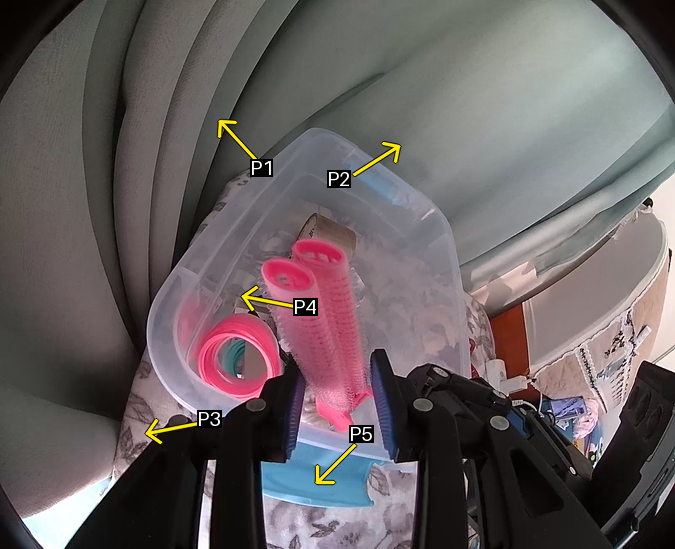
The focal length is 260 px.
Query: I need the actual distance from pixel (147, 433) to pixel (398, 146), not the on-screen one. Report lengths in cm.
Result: 45.2
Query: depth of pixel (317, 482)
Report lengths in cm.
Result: 11.5
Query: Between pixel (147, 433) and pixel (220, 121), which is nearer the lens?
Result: pixel (147, 433)
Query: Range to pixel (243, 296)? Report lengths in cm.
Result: 28.9
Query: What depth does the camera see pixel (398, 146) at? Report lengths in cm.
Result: 31.9
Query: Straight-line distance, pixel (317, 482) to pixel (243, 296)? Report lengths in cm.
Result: 22.3
